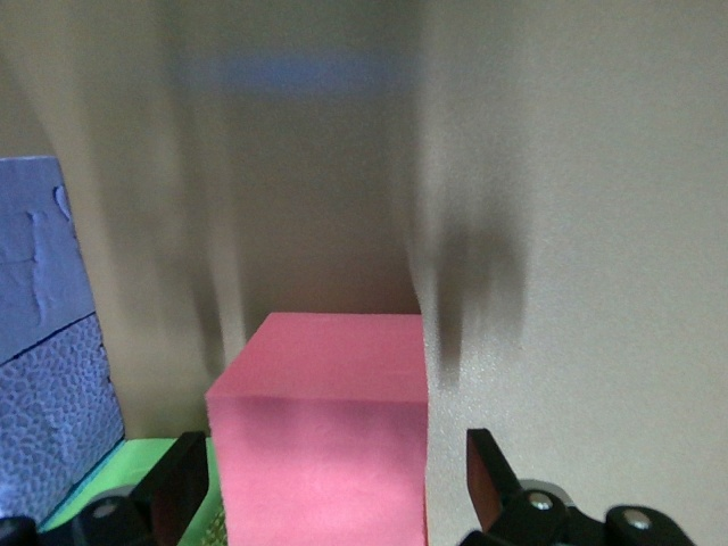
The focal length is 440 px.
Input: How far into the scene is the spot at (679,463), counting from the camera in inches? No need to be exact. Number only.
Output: 7
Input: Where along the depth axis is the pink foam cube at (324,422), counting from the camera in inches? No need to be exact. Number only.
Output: 5
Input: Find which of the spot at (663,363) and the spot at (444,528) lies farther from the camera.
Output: spot at (444,528)
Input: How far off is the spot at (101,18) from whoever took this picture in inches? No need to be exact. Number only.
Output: 6
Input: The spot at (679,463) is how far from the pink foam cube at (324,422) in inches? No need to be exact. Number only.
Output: 6
